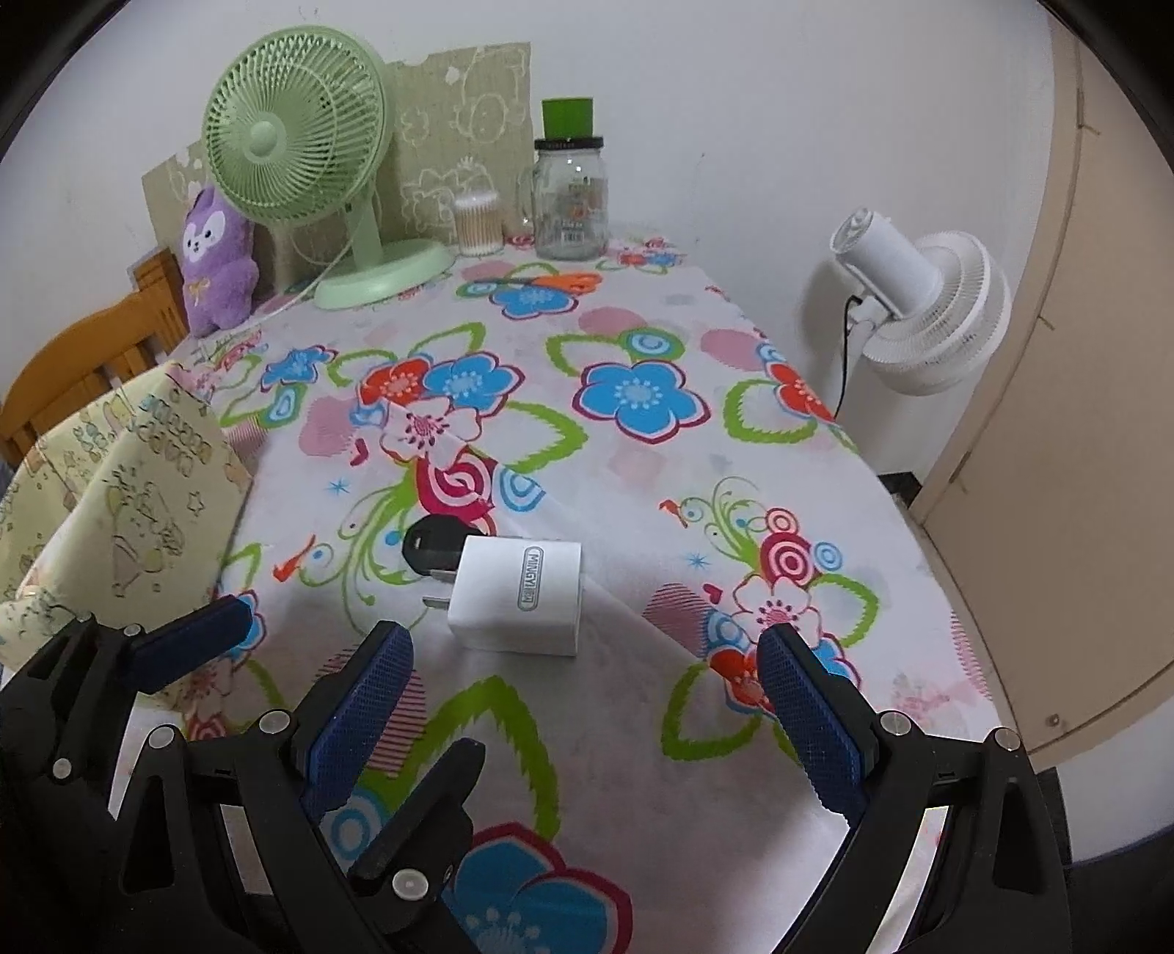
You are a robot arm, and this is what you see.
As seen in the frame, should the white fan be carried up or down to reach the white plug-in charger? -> Down
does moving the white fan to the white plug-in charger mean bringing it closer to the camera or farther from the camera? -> Closer
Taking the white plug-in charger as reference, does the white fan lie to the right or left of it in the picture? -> Right
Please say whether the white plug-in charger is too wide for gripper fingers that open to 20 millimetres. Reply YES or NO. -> YES
